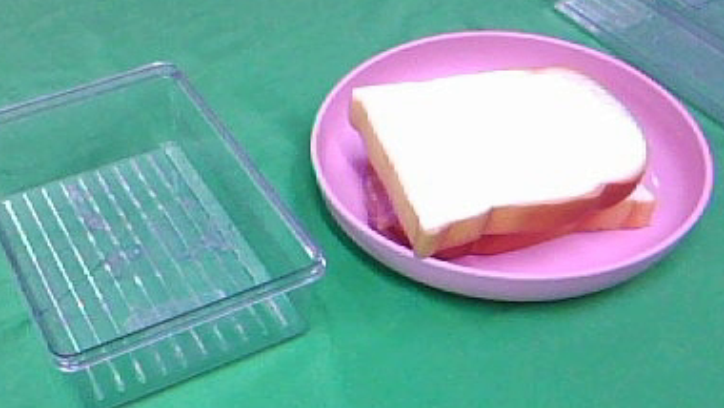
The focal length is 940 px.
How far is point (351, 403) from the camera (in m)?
0.44
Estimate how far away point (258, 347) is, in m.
0.46
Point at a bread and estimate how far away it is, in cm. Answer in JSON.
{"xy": [509, 149], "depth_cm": 49.4}
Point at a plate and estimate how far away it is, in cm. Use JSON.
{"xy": [578, 264], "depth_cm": 48.4}
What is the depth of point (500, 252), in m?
0.49
